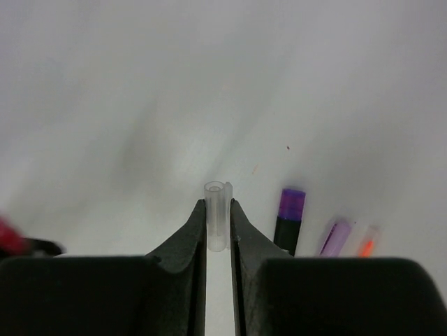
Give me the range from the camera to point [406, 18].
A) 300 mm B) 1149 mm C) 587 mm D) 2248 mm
A) 300 mm

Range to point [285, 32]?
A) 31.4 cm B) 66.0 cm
A) 31.4 cm

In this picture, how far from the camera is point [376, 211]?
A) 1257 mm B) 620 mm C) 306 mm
C) 306 mm

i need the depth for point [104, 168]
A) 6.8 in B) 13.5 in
B) 13.5 in

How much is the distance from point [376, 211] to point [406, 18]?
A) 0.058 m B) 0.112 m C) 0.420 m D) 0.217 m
D) 0.217 m

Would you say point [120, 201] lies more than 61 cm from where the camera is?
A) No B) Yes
A) No

